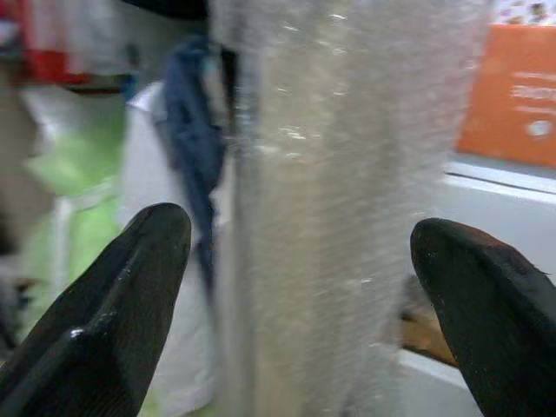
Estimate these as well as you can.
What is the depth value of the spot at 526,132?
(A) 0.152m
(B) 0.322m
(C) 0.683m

B

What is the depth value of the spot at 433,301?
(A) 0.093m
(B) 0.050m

A

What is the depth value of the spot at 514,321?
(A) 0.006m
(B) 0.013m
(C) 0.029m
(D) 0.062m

D

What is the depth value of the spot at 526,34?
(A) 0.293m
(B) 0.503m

A

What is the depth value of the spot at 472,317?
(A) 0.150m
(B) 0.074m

B

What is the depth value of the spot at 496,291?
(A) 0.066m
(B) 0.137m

A

